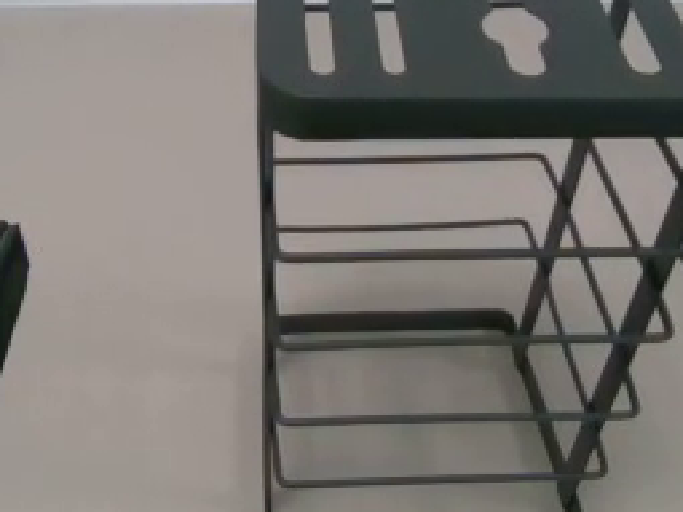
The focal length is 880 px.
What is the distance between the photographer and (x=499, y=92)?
174 millimetres

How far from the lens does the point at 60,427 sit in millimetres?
349

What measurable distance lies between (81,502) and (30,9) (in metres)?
0.461

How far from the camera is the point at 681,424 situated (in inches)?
14.31

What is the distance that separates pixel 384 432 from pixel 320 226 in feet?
0.460

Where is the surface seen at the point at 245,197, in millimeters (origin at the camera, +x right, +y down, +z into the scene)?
(-55, -31, 481)

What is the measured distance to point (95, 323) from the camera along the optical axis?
1.306 feet

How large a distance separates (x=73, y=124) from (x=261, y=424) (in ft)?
0.870

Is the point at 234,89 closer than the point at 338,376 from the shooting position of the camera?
No

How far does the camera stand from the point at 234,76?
588 mm

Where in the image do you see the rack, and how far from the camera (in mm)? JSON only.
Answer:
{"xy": [515, 97], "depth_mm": 173}

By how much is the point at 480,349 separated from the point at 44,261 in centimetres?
21.8

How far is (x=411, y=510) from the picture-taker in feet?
1.061

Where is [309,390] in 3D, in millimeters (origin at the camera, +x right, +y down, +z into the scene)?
(-15, 57, 366)

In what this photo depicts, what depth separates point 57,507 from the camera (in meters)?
0.319

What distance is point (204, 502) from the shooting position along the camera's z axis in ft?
1.065

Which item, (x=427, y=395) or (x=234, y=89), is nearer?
(x=427, y=395)
